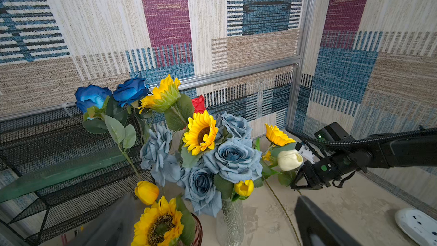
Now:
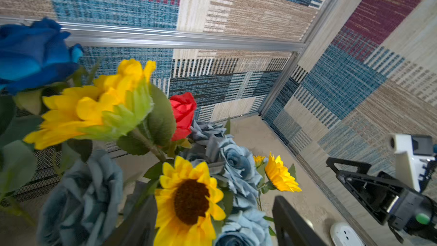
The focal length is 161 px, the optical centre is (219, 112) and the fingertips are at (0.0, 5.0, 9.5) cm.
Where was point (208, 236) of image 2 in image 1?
[211, 147]
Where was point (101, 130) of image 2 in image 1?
[160, 101]
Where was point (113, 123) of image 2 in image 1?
[164, 98]
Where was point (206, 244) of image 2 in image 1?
[209, 151]
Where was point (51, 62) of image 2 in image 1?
[140, 88]
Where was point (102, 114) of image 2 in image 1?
[160, 93]
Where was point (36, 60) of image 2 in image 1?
[135, 89]
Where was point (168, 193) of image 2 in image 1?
[194, 134]
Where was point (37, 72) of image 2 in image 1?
[136, 93]
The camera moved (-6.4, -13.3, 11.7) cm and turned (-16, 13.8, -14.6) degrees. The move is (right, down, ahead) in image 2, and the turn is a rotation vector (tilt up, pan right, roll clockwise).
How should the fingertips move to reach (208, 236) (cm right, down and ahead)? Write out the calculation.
In image 1: (211, 147)
Lens distortion: small
With the camera's turn undone = (211, 147) rotated by (16, -13.8, 14.6) degrees = (168, 94)
Parallax in y = 94 − 236 = -142 px
Pixels from centre = 94 − 112 = -18 px
Depth = (focal length × move down − pixels from centre × move ahead) / parallax = (161 × (-13.3) − (-18) × 11.7) / (-142) = (-2141.3 − (-210.6)) / (-142) = -1930.7 / (-142) = 13.6 cm
Right of the camera ≈ -0.9 cm
Down from the camera ≈ 9.8 cm
Offset = (right, down, depth) − fingertips = (-0.9, 9.8, 13.6) − (0.0, 5.0, 9.5) = (-0.9, 4.8, 4.1) cm
Between the fingers? no
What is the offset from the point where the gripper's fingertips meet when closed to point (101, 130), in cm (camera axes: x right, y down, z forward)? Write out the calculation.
In image 1: (160, 101)
Lens distortion: small
With the camera's turn undone = (160, 101) rotated by (16, -13.8, 14.6) degrees = (116, 25)
Parallax in y = 25 − 130 = -105 px
Pixels from centre = 25 − 112 = -87 px
Depth = (focal length × move down − pixels from centre × move ahead) / parallax = (161 × (-13.3) − (-87) × 11.7) / (-105) = (-2141.3 − (-1017.9)) / (-105) = -1123.4 / (-105) = 10.7 cm
Right of the camera = (x − centre x) × depth / focal length = (101 − 219) × 10.7 / 161 = -7.8 cm
Down from the camera = (y − centre y) × depth / focal length = (130 − 112) × 10.7 / 161 = 1.2 cm
Offset = (right, down, depth) − fingertips = (-7.8, 1.2, 10.7) − (0.0, 5.0, 9.5) = (-7.8, -3.8, 1.2) cm
Between the fingers? no
